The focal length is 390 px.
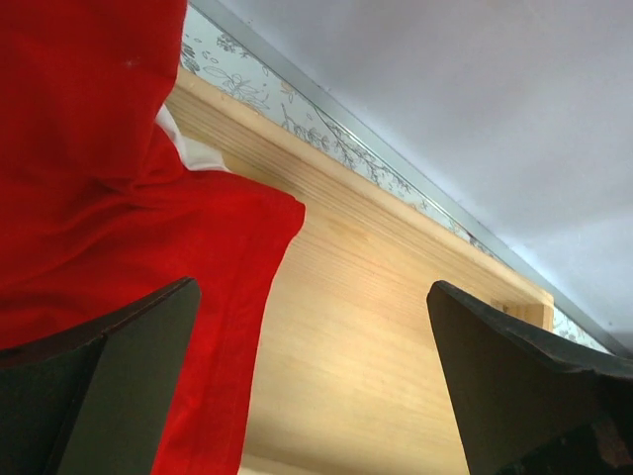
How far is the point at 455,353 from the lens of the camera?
0.125 metres

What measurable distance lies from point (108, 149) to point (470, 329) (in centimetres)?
20.6

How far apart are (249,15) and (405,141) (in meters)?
0.197

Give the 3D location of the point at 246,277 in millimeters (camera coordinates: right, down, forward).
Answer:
(-53, 25, 280)

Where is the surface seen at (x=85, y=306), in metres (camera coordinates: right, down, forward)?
(-0.133, 0.036, 0.216)

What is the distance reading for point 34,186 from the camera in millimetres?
208

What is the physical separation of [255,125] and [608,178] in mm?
315

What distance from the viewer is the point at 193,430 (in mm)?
220

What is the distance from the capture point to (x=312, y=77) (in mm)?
385

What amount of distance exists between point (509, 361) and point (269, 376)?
22.7 centimetres

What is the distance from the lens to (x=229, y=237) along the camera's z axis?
10.84 inches

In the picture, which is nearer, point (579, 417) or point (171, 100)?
point (579, 417)

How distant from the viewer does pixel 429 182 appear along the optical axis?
1.440 ft

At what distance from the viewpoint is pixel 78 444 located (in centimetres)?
7.7

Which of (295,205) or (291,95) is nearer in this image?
(295,205)

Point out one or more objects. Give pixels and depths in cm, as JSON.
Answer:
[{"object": "t-shirt", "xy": [99, 198], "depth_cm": 22.6}]

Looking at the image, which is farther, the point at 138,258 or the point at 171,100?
the point at 171,100

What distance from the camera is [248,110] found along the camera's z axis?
10.89 inches
